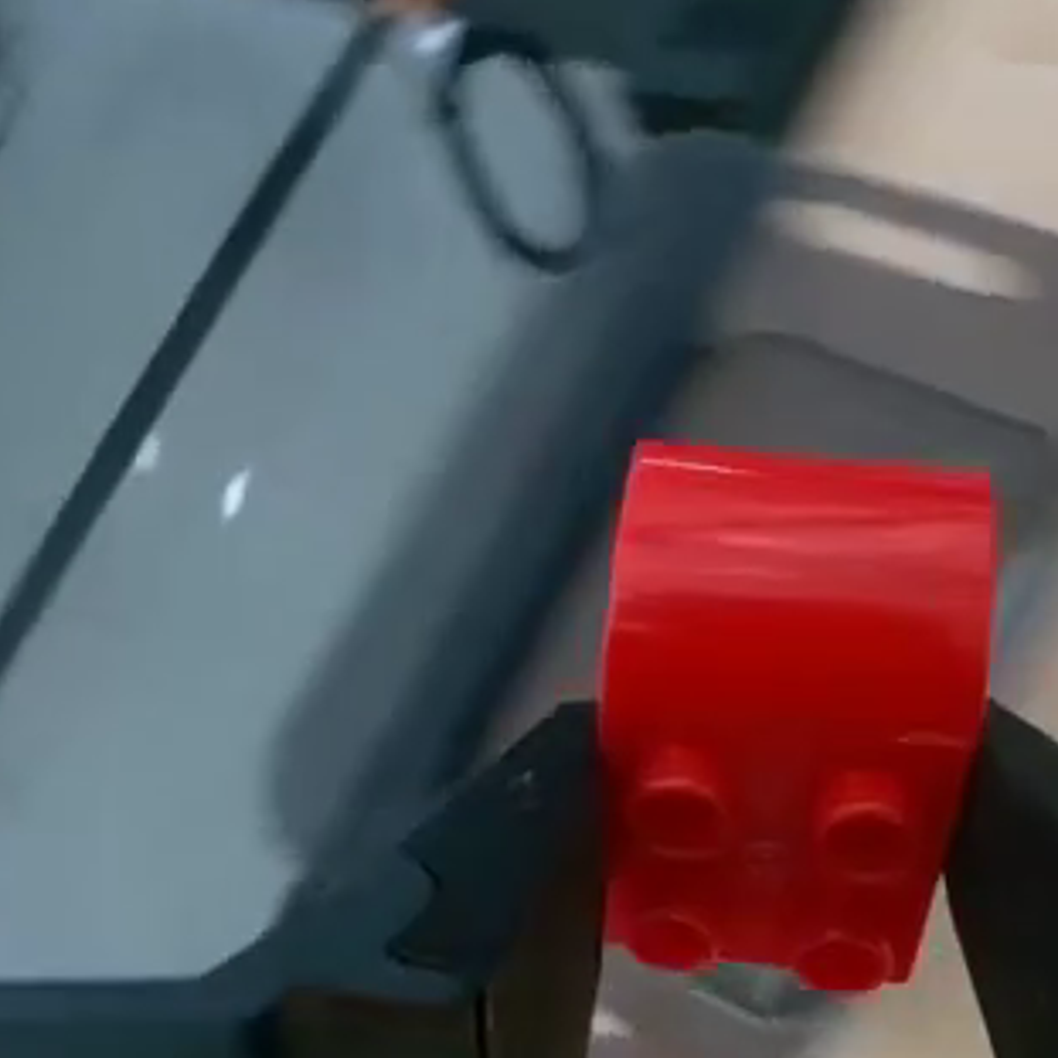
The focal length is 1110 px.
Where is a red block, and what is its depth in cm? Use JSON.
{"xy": [797, 712], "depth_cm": 9.0}
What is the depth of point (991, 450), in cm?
29.6
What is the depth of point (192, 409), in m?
1.473
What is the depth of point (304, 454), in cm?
139.8
